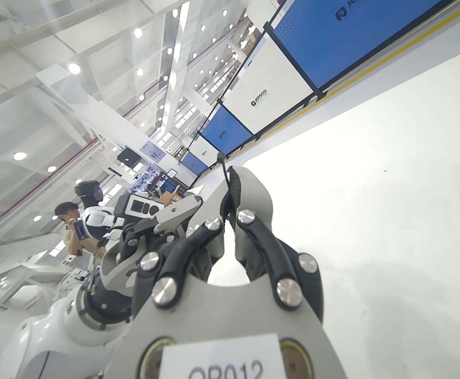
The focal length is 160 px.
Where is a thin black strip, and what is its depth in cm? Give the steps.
Position in the image: (267, 27)
Endpoints: (265, 24), (321, 97)
Size in the image = √((321 - 265)² + (97 - 24)²) = 92 px
True size ≈ 105.2 cm
Depth = focal length × true size / size in the image = 160 × 105.2 / 92 = 183.0 cm
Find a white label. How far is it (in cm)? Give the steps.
Position in the image: (254, 357)
Endpoints: (162, 356), (281, 356)
Size in the image = 281 - 162 = 119 px
True size ≈ 3.3 cm
Depth = focal length × true size / size in the image = 160 × 3.3 / 119 = 4.4 cm
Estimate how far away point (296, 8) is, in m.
1.512
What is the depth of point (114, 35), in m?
3.069
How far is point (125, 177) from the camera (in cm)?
474.0
